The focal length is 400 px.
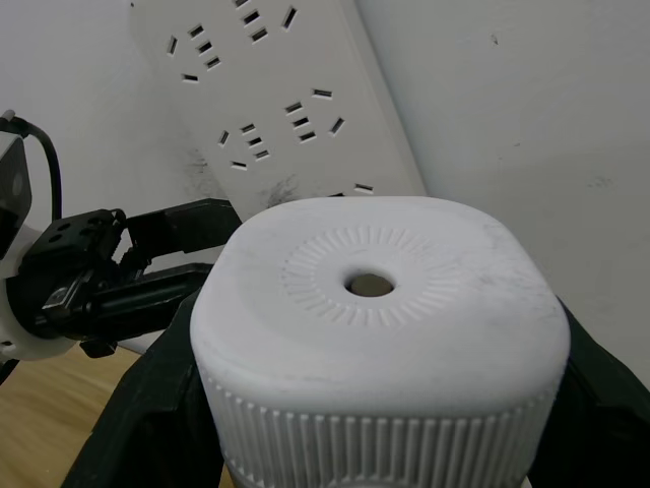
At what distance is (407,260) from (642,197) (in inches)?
6.38

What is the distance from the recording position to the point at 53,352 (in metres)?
0.186

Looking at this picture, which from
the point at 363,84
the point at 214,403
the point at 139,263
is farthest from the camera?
the point at 139,263

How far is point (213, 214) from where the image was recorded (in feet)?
0.706

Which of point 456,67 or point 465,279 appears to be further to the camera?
point 456,67

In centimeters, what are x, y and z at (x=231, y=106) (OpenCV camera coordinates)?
(-3.9, -5.9, 16.5)

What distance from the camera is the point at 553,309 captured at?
63 millimetres

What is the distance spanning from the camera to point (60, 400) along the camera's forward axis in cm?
46.4

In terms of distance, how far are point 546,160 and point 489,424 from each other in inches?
6.43

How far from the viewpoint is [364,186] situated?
0.174 meters

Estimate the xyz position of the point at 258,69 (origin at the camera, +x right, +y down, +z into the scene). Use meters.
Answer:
(-0.026, -0.069, 0.153)

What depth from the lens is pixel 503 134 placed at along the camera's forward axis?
18.4 centimetres

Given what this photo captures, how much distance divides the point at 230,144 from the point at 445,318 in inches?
5.58

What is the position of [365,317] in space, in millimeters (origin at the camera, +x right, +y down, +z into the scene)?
(6, 11, 62)

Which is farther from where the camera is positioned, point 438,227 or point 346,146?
point 346,146

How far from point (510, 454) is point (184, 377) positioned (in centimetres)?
5.2

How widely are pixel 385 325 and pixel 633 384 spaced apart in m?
0.041

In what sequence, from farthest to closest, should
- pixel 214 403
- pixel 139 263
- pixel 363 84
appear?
1. pixel 139 263
2. pixel 363 84
3. pixel 214 403

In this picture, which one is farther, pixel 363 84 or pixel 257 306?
pixel 363 84

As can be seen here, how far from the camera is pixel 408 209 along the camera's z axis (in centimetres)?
8.6

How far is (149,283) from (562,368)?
14.6 cm

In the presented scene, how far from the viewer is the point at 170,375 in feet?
0.206

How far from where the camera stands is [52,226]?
7.53 inches
